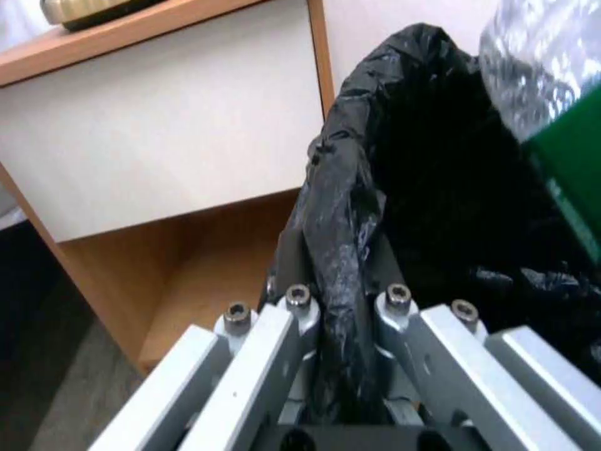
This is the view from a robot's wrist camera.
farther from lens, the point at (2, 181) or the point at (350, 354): The point at (2, 181).
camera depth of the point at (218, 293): 22.9 in.
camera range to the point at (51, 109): 12.1 in.
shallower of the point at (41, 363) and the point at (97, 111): The point at (97, 111).
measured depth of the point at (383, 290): 3.8 in.
